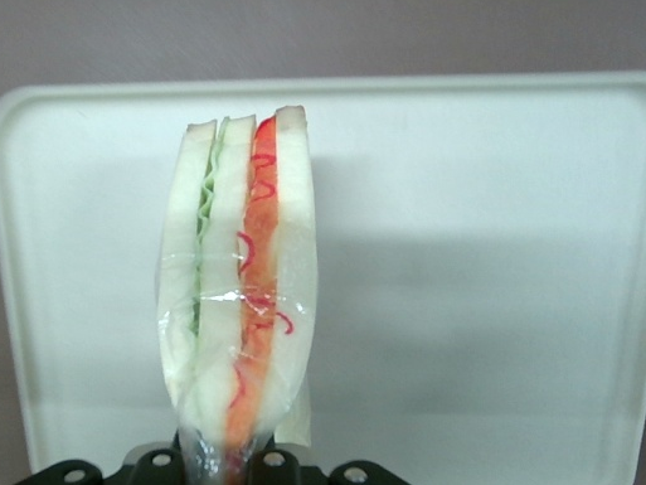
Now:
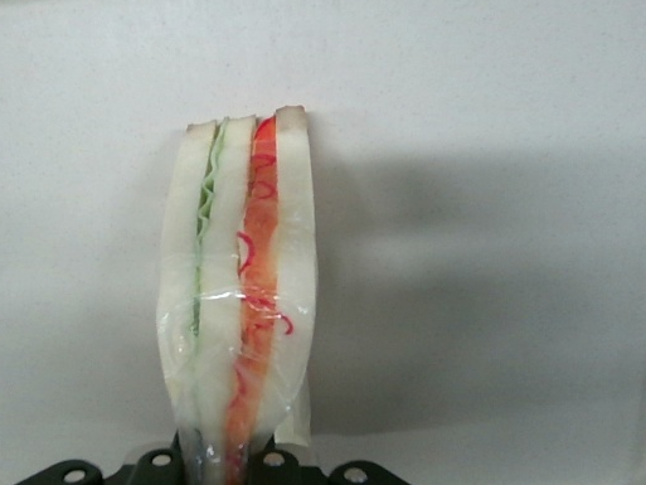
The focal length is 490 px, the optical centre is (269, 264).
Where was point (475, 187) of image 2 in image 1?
[491, 258]
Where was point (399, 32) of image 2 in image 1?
[448, 148]
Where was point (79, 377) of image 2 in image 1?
hidden
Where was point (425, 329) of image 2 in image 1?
[447, 360]
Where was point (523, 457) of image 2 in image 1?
[514, 468]
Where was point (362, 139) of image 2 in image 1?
[415, 217]
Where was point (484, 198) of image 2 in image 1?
[497, 266]
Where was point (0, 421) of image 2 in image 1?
[101, 410]
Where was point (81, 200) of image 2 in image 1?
hidden
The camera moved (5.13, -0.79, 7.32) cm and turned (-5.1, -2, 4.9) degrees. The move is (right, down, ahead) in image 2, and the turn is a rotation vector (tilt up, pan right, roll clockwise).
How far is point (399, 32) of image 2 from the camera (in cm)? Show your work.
Same point in image 1: (448, 148)
Lens distortion: small
With the camera's turn undone = (448, 148) rotated by (5.1, 2, -4.9) degrees = (460, 83)
Disparity in x = 460 - 399 = 61 px
Pixels from centre = 460 - 269 = 191 px
Depth = (focal length * move right - pixels from centre * move ahead) / disparity = (490 * 5.13 - 191 * 7.32) / 61 = (2513.7 - 1398.12) / 61 = 1115.58 / 61 = 18.3 cm
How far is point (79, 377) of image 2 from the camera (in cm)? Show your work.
Same point in image 1: hidden, so can't triangulate
Estimated depth ~ 24.4 cm
